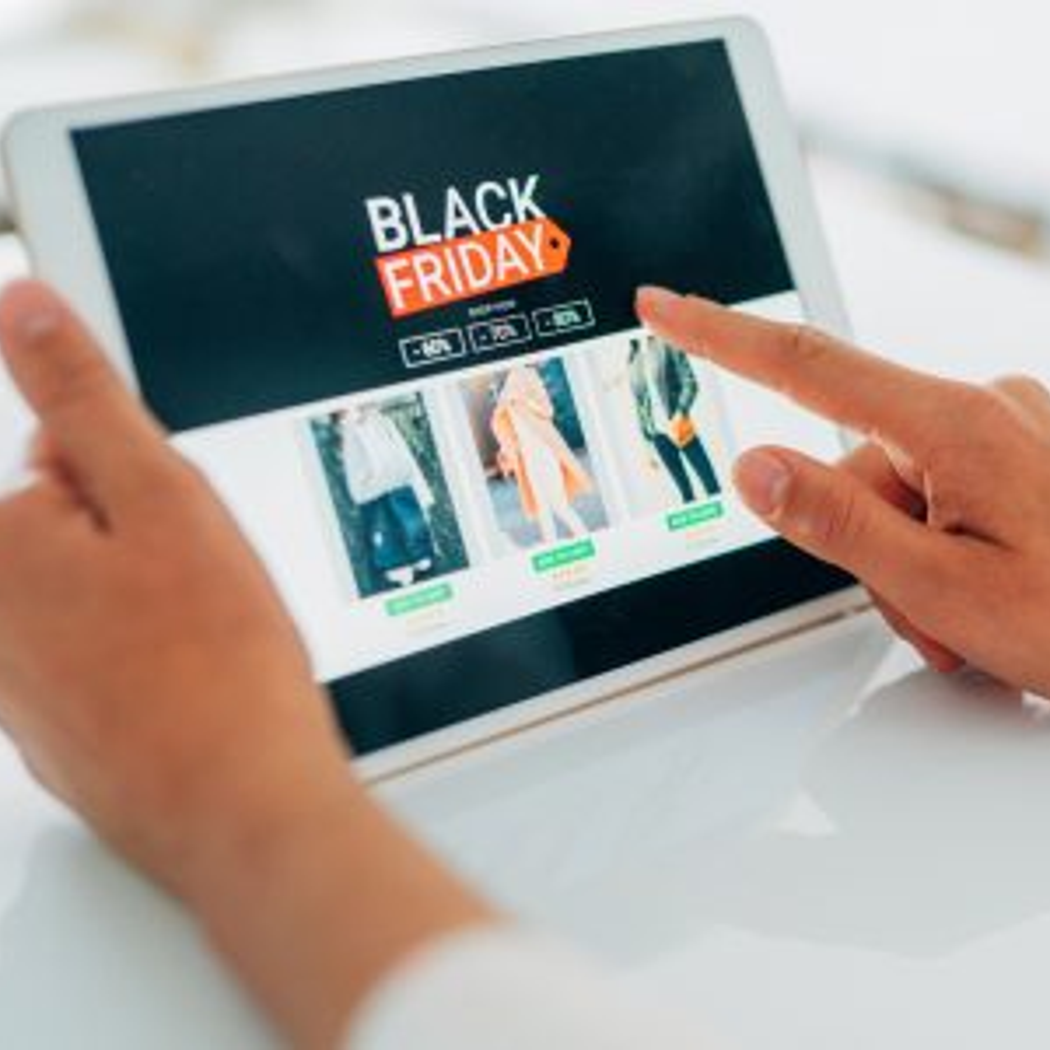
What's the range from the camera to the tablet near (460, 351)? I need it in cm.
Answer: 61.0 cm
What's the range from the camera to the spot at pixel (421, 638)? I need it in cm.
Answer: 59.3 cm
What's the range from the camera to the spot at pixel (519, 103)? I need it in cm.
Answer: 63.0 cm
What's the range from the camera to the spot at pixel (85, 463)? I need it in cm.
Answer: 52.9 cm
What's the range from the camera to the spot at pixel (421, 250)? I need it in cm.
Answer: 60.6 cm
